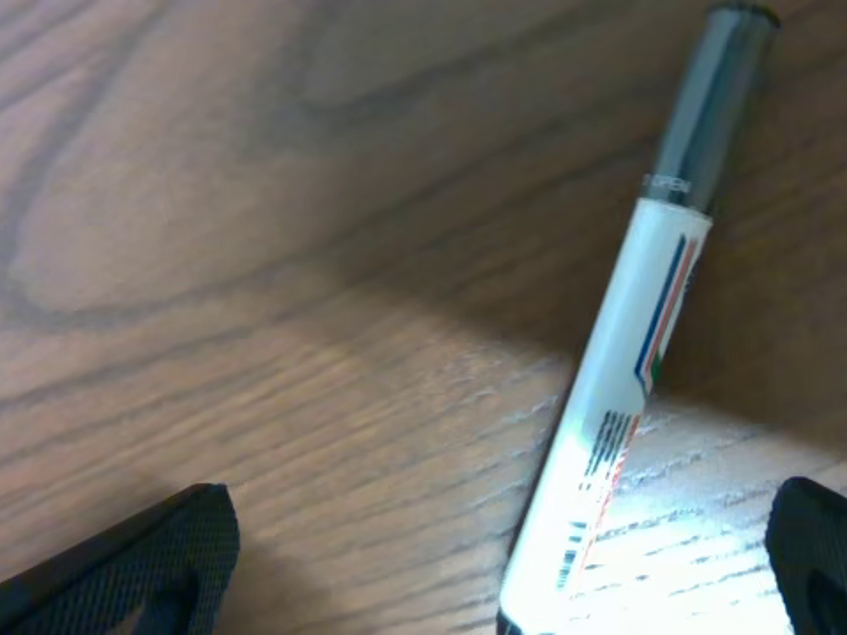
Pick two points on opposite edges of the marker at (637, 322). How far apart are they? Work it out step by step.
Actual size ≈ 1.4 cm
Edges: (600, 309), (670, 334)
Apparent size = √((670 − 600)² + (334 − 309)²) = 74 px
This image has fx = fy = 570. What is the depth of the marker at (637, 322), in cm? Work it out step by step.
Depth = focal length × actual size / apparent size = 570 × 1.4 / 74 = 10.8 cm
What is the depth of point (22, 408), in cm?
17.2
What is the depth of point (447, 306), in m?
0.135
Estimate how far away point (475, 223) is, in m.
0.132
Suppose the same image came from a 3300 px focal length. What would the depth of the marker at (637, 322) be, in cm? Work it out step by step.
Depth = focal length × actual size / apparent size = 3300 × 1.4 / 74 = 62.4 cm
